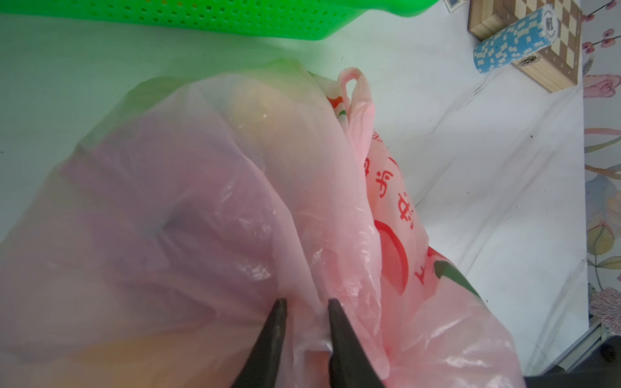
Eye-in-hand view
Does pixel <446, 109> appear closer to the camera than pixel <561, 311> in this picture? yes
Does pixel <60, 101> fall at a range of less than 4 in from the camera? no
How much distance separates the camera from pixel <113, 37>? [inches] Its depth is about 5.5 in.
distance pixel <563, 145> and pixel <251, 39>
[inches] 22.4 in or so.
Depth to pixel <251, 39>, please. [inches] Depth: 6.8 in.
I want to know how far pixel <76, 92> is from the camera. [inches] I'd say 5.2 in.
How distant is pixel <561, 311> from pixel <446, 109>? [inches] Best guess: 17.8 in.
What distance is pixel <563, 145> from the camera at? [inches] Its depth is about 15.8 in.
